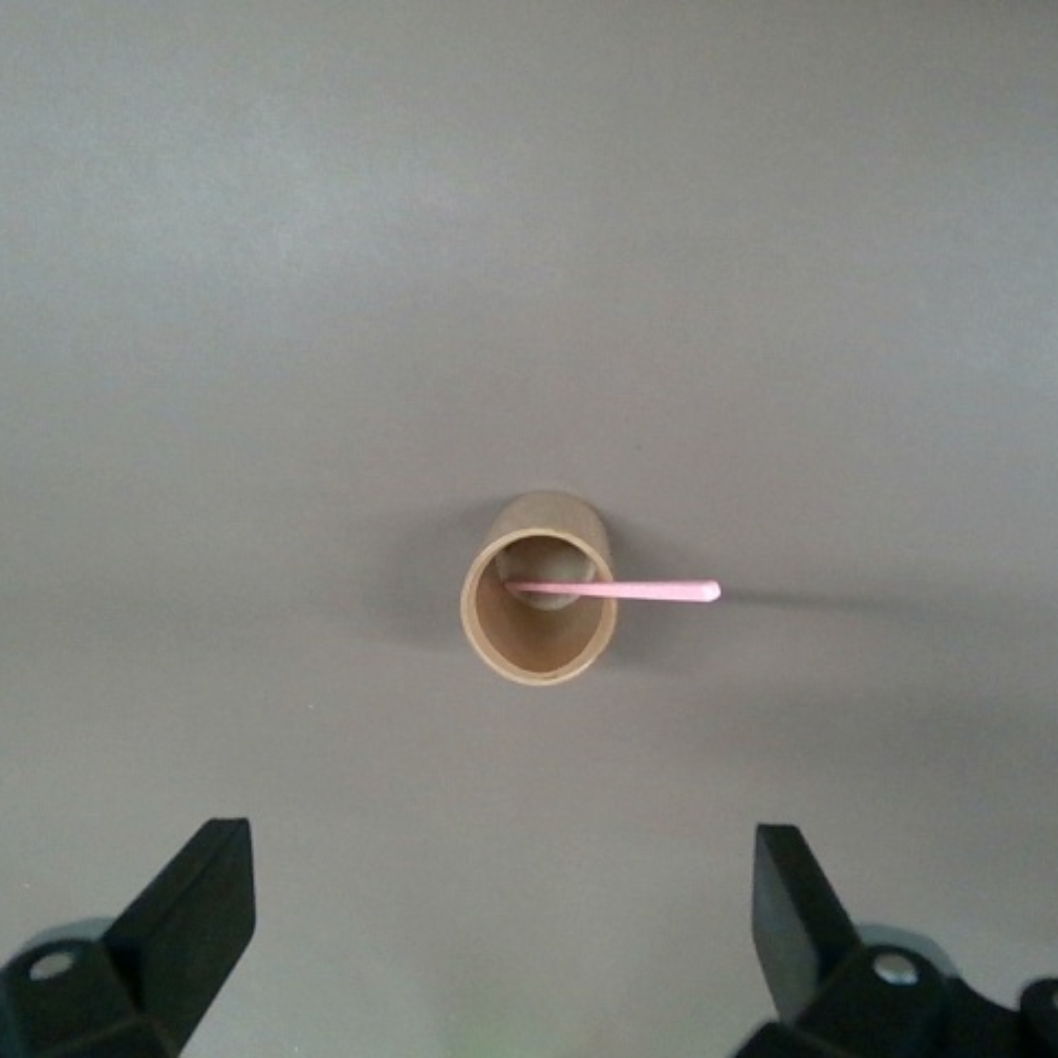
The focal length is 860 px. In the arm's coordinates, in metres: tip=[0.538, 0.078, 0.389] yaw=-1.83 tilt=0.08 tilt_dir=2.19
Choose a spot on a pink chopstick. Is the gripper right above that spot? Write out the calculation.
Pink chopstick: at (598, 589)
Spot straight below the gripper: (577, 515)
Error right in the picture ≈ 0.015 m
Error up in the picture ≈ -0.019 m
Picture right, in the arm's axes = (cos(yaw), sin(yaw)) = (cos(-1.83), sin(-1.83)) = (-0.256, -0.967)
Picture up, in the arm's axes = (-sin(yaw), cos(yaw)) = (0.967, -0.256)
Move = error right × picture right + error up × picture up = 0.015 × (-0.256, -0.967) + (-0.019) × (0.967, -0.256) = (-0.022, -0.010) m
New position = tip + move = (0.538, 0.078) + (-0.022, -0.010) = (0.516, 0.068) m
Length of the move = √((-0.022)² + (-0.010)²) = 0.024 m
Lined up (within 0.02 m)? 0.024 ≥ 0.02, so no
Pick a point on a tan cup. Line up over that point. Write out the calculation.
Tan cup: at (541, 640)
Spot straight below the gripper: (577, 515)
Error right in the picture ≈ -0.019 m
Error up in the picture ≈ -0.062 m
Picture right, in the arm's axes = (cos(yaw), sin(yaw)) = (cos(-1.83), sin(-1.83)) = (-0.256, -0.967)
Picture up, in the arm's axes = (-sin(yaw), cos(yaw)) = (0.967, -0.256)
Move = error right × picture right + error up × picture up = -0.019 × (-0.256, -0.967) + (-0.062) × (0.967, -0.256) = (-0.055, 0.034) m
New position = tip + move = (0.538, 0.078) + (-0.055, 0.034) = (0.483, 0.112) m
Length of the move = √((-0.055)² + 0.034²) = 0.065 m
Lined up to begin with (within 0.02 m)? 0.065 ≥ 0.02, so no
